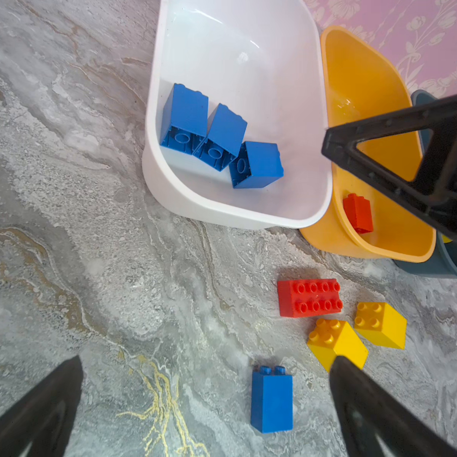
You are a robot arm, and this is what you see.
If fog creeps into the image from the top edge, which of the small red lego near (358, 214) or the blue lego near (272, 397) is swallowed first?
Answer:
The small red lego.
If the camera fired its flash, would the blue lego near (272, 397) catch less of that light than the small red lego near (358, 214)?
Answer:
No.
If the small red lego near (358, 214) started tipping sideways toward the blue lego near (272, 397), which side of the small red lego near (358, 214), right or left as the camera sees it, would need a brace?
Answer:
Left.
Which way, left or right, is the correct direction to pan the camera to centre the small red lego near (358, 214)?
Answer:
Right.
